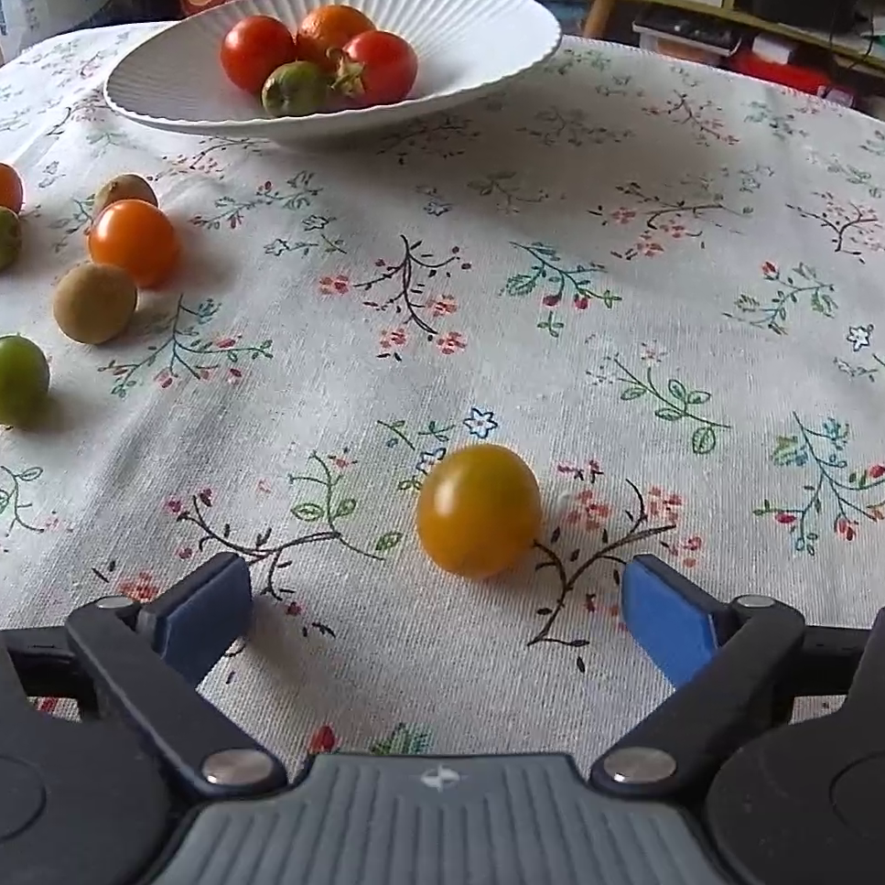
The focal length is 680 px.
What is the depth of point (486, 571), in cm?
14.9
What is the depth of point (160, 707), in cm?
6.5
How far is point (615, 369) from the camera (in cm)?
20.0
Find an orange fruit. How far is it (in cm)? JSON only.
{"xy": [130, 235], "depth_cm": 21.0}
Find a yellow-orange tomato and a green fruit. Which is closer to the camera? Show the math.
Yellow-orange tomato: at (480, 512), depth ≈ 14.6 cm
Green fruit: at (8, 380), depth ≈ 17.2 cm
Comparison: 14.6 < 17.2
Answer: yellow-orange tomato
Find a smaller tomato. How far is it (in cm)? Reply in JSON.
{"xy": [257, 46], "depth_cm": 27.8}
